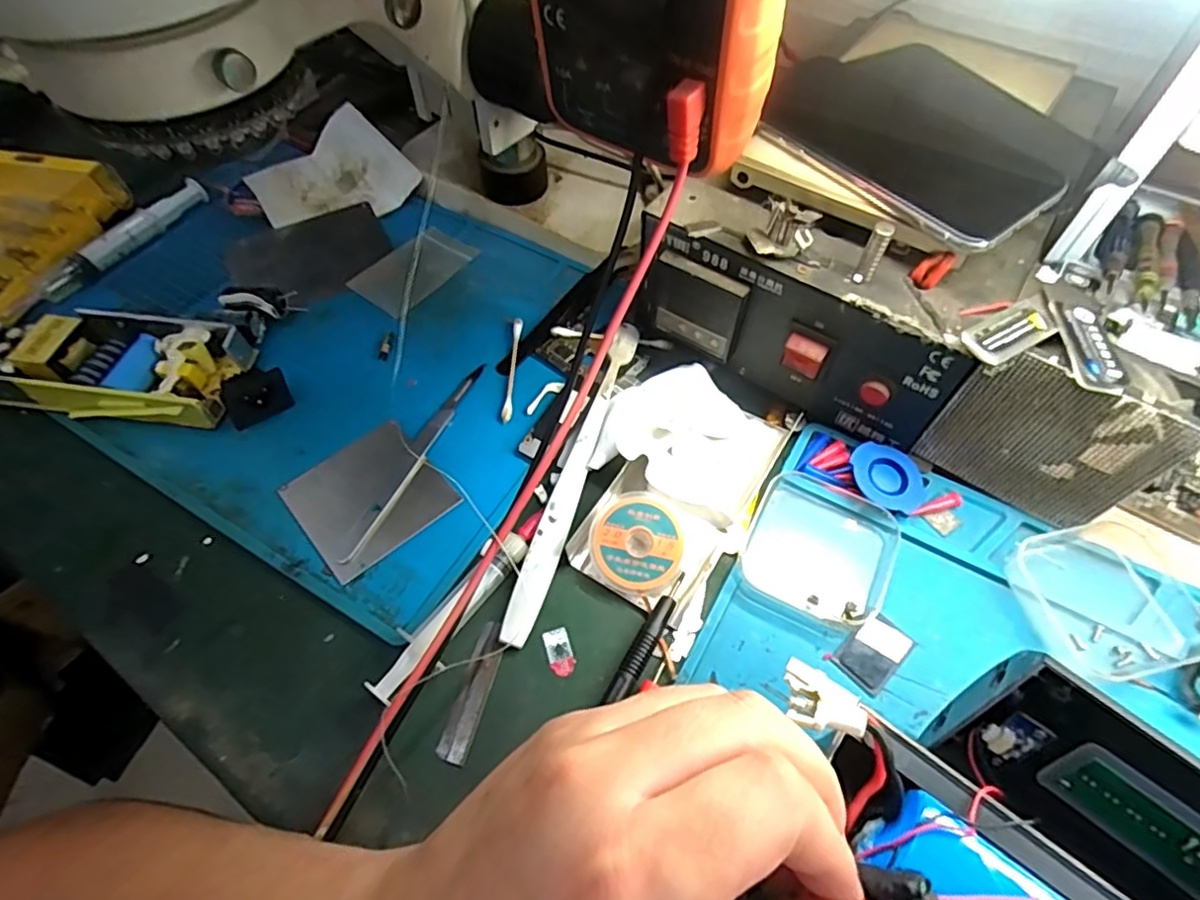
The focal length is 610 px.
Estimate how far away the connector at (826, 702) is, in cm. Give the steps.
Opposite edges: (784, 679), (867, 724)
Real size ≈ 2.9 cm
Apparent size = √((867 - 784)² + (724 - 679)²) = 94 px
Depth = focal length · real size / apparent size = 610 · 2.9 / 94 = 18.8 cm
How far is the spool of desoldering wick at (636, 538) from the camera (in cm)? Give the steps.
Opposite edges: (639, 493), (639, 595)
Real size ≈ 4.7 cm
Apparent size = 595 - 493 = 102 px
Depth = focal length · real size / apparent size = 610 · 4.7 / 102 = 28.1 cm
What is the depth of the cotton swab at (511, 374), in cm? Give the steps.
Opposite edges: (518, 317), (504, 423)
Real size ≈ 6.0 cm
Apparent size = √((518 - 504)² + (423 - 317)²) = 107 px
Depth = focal length · real size / apparent size = 610 · 6.0 / 107 = 34.2 cm
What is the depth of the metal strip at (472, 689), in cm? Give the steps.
Opposite edges: (499, 623), (447, 763)
Real size ≈ 6.3 cm
Apparent size = √((499 - 447)² + (763 - 623)²) = 149 px
Depth = focal length · real size / apparent size = 610 · 6.3 / 149 = 25.8 cm
